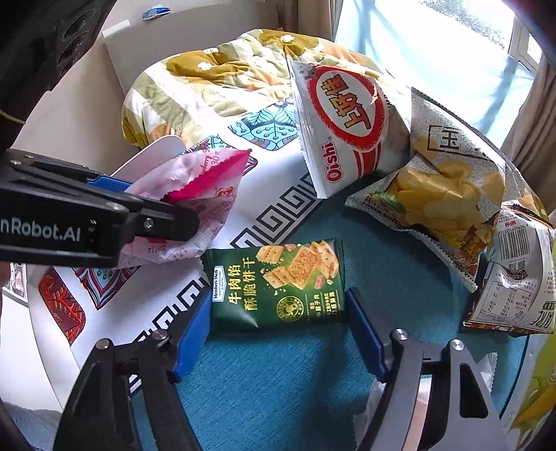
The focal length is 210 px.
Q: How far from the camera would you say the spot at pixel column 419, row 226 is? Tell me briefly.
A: Looking through the camera, the spot at pixel column 419, row 226 is about 11 cm away.
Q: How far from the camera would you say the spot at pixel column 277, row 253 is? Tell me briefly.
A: Looking through the camera, the spot at pixel column 277, row 253 is about 12 cm away.
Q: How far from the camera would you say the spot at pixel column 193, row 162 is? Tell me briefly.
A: Looking through the camera, the spot at pixel column 193, row 162 is about 9 cm away.
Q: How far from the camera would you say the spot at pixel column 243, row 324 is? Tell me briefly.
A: Looking through the camera, the spot at pixel column 243, row 324 is about 10 cm away.
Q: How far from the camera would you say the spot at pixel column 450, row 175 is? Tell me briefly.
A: Looking through the camera, the spot at pixel column 450, row 175 is about 9 cm away.
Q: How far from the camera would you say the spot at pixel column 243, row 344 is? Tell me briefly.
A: Looking through the camera, the spot at pixel column 243, row 344 is about 10 cm away.
